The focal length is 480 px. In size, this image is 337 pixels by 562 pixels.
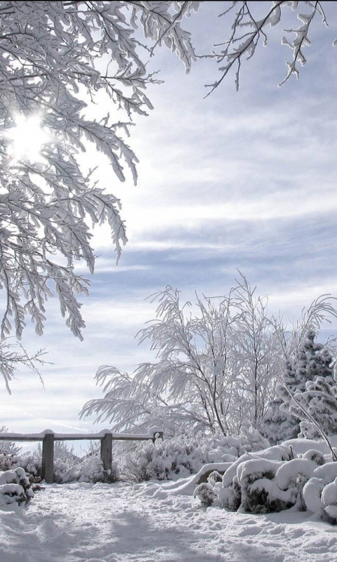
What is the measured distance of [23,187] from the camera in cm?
670

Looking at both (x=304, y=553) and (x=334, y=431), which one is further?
(x=334, y=431)

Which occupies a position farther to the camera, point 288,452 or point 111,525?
point 288,452

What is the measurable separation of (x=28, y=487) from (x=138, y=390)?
892 centimetres

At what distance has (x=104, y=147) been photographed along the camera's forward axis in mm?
6359

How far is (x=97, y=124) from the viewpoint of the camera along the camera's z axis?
6262 millimetres

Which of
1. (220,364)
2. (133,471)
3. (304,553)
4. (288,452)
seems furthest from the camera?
(220,364)

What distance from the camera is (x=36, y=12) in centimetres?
475

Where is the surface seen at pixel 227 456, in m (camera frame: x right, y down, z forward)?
(1.08, 3.19, 8.68)

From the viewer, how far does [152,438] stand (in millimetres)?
11945

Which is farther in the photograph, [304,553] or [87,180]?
[87,180]

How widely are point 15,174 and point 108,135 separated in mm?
1319

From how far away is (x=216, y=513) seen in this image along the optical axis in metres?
5.37

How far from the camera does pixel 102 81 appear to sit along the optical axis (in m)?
5.85

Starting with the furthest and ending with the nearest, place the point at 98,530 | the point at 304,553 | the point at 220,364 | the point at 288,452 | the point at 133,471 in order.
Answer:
1. the point at 220,364
2. the point at 133,471
3. the point at 288,452
4. the point at 98,530
5. the point at 304,553

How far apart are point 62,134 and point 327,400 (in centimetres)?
533

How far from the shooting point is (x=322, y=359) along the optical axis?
499 inches

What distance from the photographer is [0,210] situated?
5.80 metres

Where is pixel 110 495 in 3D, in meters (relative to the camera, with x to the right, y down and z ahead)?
(-0.94, 3.47, 7.74)

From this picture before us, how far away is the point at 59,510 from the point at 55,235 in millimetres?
3538

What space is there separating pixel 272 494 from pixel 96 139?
15.8 feet

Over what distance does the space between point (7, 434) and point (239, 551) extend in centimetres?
743

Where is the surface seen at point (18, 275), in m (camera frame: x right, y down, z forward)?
(-2.15, -0.08, 6.88)
